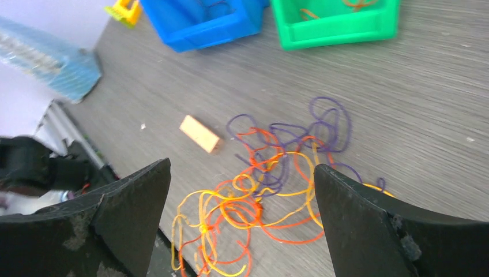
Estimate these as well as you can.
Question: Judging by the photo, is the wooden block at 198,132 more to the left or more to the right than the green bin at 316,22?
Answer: left

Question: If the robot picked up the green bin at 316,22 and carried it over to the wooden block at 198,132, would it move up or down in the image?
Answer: down

